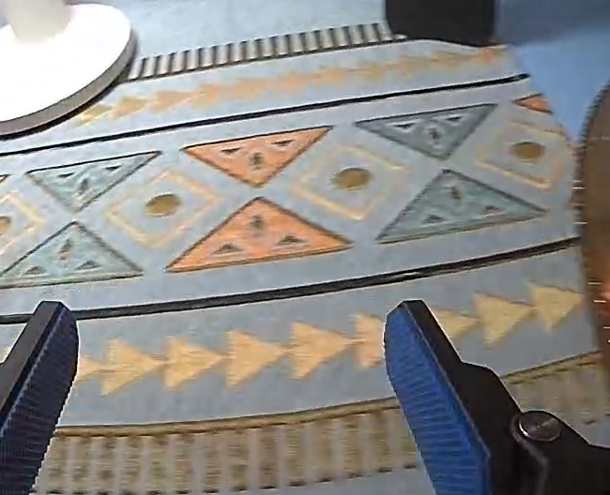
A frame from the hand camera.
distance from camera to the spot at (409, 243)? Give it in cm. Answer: Roughly 26.5 centimeters from the viewpoint.
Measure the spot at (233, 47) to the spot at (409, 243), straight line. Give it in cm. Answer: It's about 20.3 centimeters.
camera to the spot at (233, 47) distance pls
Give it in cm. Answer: Roughly 38.0 centimeters.
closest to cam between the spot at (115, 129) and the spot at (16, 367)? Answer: Pretty sure it's the spot at (16, 367).
